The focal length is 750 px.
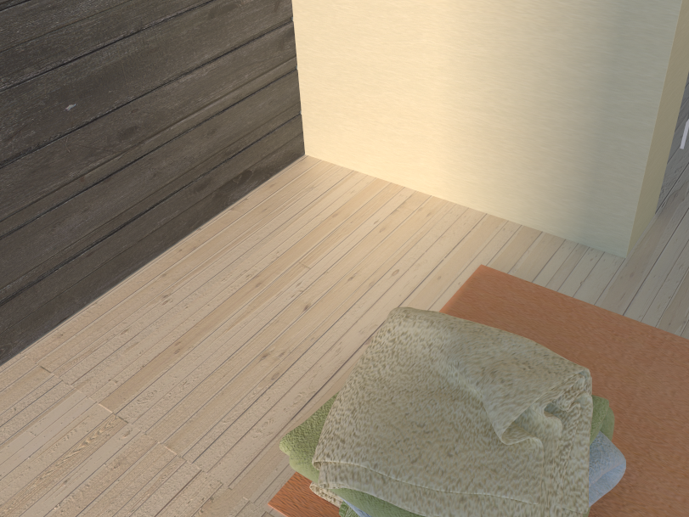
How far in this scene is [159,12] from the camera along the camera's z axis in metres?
1.48

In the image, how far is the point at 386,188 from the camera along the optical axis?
190cm

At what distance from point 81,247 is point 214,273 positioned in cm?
29

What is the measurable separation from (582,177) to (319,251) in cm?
59

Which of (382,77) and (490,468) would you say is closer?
(490,468)

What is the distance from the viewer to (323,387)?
137 centimetres

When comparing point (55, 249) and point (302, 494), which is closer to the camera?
point (302, 494)

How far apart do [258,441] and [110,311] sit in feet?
1.61

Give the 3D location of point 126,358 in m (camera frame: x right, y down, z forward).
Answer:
(-0.42, 0.19, 1.46)

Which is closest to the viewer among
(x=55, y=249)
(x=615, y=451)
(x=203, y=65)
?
(x=615, y=451)

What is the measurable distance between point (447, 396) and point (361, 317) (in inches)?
16.3

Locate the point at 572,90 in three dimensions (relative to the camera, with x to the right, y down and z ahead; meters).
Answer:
(0.45, -0.34, 1.50)

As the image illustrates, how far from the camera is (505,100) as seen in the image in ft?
5.25

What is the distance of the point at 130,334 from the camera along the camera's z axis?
4.95 ft

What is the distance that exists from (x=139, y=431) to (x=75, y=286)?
0.39 metres

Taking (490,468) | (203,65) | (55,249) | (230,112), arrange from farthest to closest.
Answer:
1. (230,112)
2. (203,65)
3. (55,249)
4. (490,468)

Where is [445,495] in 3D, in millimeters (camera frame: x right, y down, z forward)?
(133, 312, 1003)

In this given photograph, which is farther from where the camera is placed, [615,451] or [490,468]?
[615,451]

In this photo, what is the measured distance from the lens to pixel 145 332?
4.96 ft

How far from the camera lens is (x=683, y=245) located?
166 cm

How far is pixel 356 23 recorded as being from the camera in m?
1.72

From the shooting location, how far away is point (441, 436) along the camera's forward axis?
1.07 metres

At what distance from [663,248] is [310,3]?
98 cm
